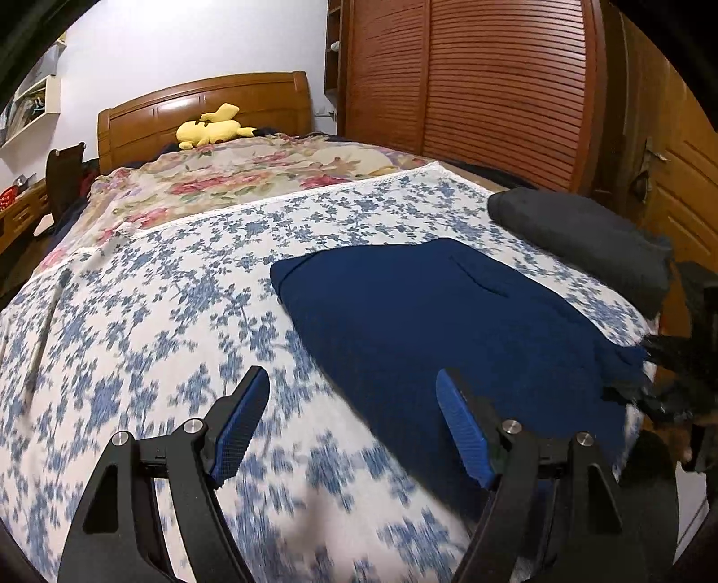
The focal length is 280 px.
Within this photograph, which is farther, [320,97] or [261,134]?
[320,97]

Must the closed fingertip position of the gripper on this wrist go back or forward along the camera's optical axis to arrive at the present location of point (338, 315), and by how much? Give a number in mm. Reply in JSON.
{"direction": "forward", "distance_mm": 83}

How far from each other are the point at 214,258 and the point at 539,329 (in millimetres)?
416

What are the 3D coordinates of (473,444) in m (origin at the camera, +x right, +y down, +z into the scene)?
(0.037, 0.043, 0.071)

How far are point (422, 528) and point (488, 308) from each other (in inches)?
6.91

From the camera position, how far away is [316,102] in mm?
1596

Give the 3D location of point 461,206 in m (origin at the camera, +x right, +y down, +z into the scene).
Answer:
(0.233, -0.209, 0.542)

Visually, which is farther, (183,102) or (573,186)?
(183,102)

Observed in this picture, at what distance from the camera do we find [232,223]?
480 mm

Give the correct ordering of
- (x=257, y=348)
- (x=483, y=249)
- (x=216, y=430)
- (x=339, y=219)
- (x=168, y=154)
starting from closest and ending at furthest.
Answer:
(x=216, y=430) → (x=257, y=348) → (x=483, y=249) → (x=339, y=219) → (x=168, y=154)

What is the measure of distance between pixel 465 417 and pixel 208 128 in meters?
1.70

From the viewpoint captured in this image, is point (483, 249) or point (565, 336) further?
point (483, 249)

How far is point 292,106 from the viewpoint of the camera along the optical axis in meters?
1.47

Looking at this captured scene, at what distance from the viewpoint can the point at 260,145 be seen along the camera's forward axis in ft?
3.99

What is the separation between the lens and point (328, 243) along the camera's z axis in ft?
1.36

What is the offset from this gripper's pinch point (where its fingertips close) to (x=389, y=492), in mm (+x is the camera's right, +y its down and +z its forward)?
(22, 81, 9)

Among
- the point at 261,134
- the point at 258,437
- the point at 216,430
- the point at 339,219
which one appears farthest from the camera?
the point at 261,134

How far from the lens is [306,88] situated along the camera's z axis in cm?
146.0

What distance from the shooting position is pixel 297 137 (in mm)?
1477

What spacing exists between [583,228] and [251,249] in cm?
54.4

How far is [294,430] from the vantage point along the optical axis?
17.8cm

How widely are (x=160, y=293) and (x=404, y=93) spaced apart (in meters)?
1.22

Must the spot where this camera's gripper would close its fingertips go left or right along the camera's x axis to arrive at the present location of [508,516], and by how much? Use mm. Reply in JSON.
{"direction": "right", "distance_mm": 35}

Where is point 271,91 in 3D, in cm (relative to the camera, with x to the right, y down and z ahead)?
(-53.1, -137.2, 134.8)

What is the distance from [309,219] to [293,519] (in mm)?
464

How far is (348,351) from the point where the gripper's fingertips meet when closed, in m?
0.06

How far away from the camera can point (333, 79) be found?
1.45 meters
